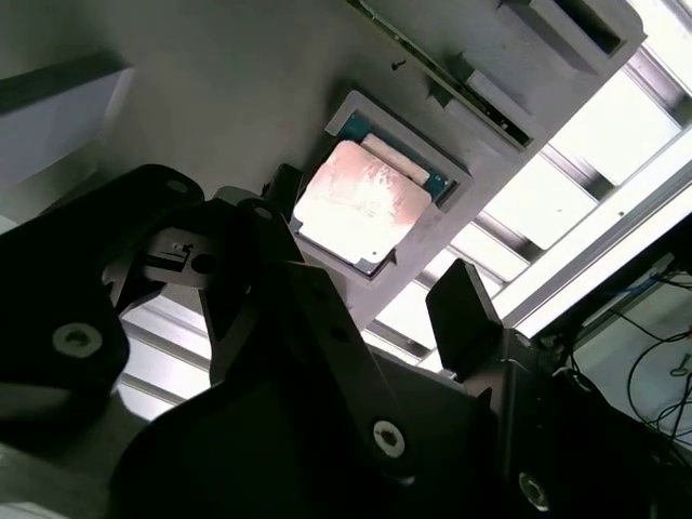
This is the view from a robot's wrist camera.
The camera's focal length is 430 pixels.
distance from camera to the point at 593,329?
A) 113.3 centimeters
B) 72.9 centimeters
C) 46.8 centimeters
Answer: A) 113.3 centimeters
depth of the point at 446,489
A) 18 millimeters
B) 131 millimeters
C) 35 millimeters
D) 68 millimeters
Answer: D) 68 millimeters
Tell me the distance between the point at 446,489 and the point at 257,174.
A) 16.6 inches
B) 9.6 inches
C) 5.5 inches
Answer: C) 5.5 inches
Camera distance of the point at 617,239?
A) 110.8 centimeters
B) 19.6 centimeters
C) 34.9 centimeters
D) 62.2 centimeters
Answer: B) 19.6 centimeters
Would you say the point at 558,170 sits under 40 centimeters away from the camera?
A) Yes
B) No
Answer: A) Yes
